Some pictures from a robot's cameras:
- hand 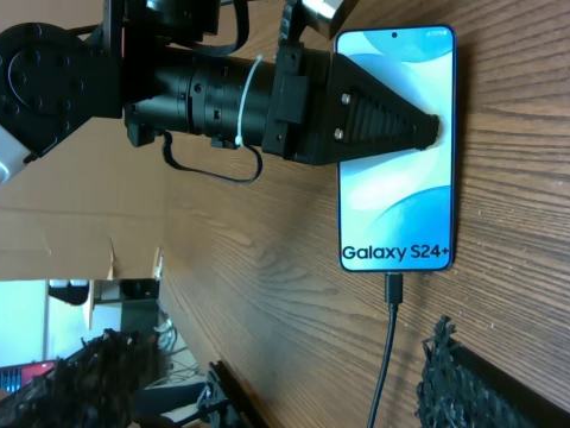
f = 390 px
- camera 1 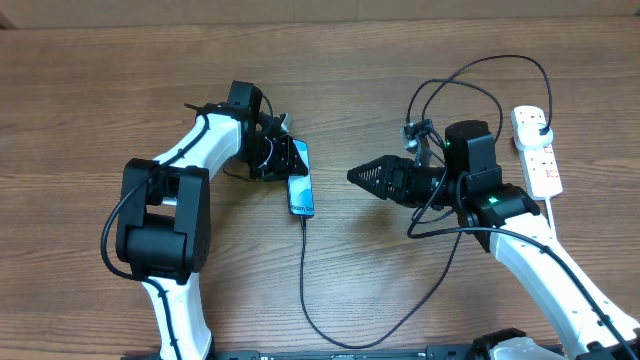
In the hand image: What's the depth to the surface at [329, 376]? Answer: roughly 366 mm
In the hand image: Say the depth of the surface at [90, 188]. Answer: roughly 817 mm
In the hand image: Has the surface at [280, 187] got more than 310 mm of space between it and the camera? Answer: yes
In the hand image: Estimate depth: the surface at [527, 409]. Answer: roughly 60 mm
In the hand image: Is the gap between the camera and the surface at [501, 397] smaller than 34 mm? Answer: no
